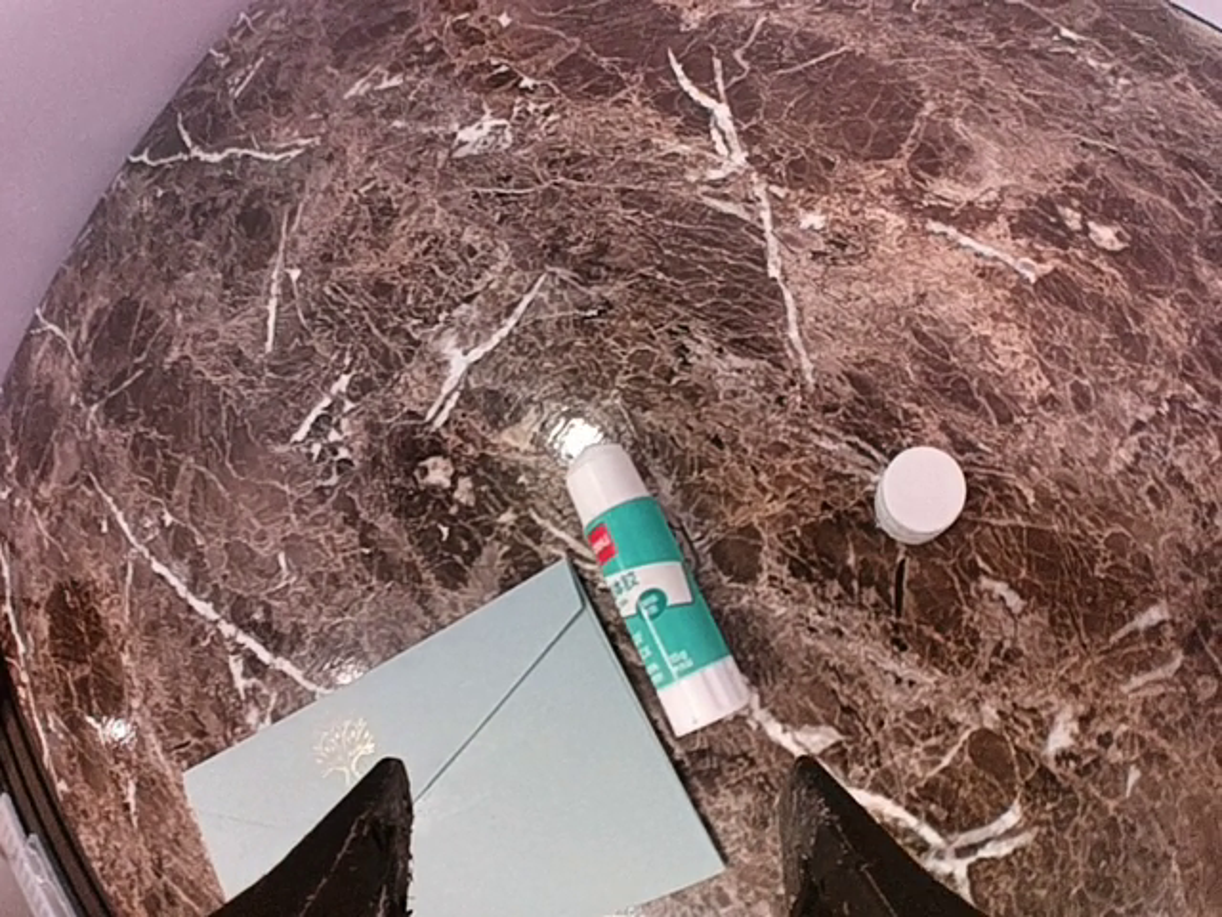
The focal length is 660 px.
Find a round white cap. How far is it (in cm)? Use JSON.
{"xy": [923, 488], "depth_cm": 15.7}
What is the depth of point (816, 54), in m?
0.225
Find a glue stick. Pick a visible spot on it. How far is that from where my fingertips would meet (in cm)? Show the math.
Where the fingertips would meet: pixel (595, 791), depth: about 9.4 cm
Glue stick: pixel (680, 644), depth: about 16.7 cm
Forward = object depth - fingertip depth = 16.7 - 9.4 = 7.3 cm
Right of the fingertips: about 2.3 cm
Down from the fingertips: about -0.3 cm
Distance = sqrt(forward^2 + right^2 + down^2) = sqrt(7.3^2 + 2.3^2 + (-0.3)^2) = 7.7 cm
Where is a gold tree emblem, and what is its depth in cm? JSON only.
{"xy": [346, 744], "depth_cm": 21.6}
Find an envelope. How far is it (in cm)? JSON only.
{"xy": [554, 807], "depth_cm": 18.7}
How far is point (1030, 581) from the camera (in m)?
0.158
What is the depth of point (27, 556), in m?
0.340
